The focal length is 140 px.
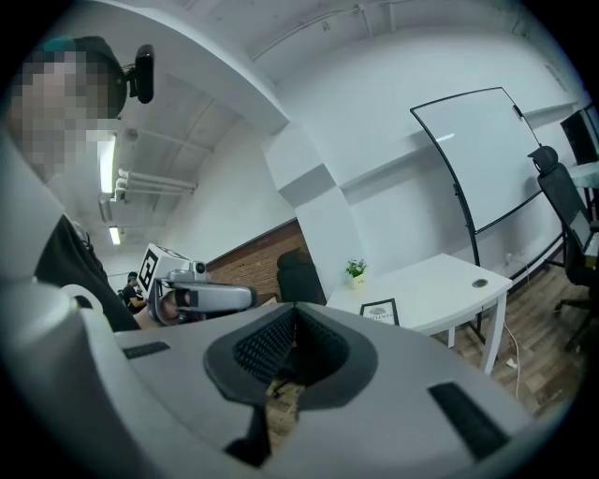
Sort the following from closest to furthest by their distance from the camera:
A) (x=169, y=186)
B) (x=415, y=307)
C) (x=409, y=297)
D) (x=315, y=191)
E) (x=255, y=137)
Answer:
1. (x=415, y=307)
2. (x=409, y=297)
3. (x=315, y=191)
4. (x=255, y=137)
5. (x=169, y=186)

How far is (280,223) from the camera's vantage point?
1316 mm

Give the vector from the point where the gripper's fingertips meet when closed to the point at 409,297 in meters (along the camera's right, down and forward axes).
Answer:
(0.475, 0.208, 0.375)

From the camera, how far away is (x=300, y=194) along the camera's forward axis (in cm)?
106.9

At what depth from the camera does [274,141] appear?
1.05 metres

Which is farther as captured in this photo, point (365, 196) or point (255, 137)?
point (255, 137)

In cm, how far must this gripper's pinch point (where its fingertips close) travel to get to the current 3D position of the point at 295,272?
117.0

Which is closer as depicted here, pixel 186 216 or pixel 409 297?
pixel 409 297

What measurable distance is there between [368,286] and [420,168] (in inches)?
38.79

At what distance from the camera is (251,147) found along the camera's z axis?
145.5cm

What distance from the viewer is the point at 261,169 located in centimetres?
139.3

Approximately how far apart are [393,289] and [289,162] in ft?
3.48

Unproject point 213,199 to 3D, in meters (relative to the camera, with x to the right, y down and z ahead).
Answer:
(-1.206, -0.507, 1.805)

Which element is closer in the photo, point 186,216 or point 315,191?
point 315,191

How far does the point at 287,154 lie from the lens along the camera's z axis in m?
1.00

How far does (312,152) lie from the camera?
2.982ft

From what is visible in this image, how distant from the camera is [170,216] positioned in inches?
108.58

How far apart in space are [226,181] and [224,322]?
6.548 feet

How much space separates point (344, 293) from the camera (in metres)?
0.83

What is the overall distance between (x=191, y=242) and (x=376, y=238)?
2808mm

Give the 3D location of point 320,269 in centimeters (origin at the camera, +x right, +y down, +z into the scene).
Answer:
(17.1, 27.2, 108.7)

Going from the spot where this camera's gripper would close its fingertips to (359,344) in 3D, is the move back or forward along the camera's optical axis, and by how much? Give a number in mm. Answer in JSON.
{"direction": "back", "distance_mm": 54}

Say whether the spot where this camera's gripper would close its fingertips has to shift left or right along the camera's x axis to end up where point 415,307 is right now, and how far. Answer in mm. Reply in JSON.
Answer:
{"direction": "right", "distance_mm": 437}

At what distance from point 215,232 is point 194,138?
1416 millimetres

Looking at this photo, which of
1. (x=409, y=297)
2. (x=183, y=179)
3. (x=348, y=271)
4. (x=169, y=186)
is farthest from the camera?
(x=183, y=179)

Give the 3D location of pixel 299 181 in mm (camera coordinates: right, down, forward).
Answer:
(8, -389, 989)

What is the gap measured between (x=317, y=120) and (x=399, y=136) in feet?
2.26
